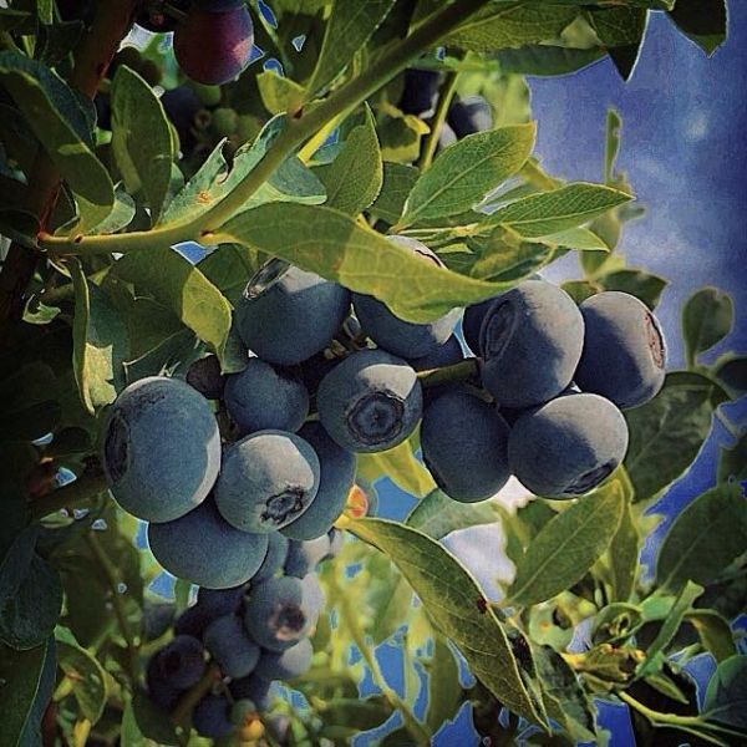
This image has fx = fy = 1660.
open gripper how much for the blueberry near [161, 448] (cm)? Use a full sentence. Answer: The real width of the blueberry near [161, 448] is roughly 1.8 cm.
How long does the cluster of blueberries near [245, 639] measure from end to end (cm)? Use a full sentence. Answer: The estimated length of the cluster of blueberries near [245, 639] is 4.7 cm.
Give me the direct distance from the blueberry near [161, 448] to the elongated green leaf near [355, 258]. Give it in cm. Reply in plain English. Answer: Straight-line distance, the blueberry near [161, 448] to the elongated green leaf near [355, 258]: 3.9 cm.
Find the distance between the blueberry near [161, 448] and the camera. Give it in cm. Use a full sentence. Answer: In this image, the depth of the blueberry near [161, 448] is roughly 20.8 cm.
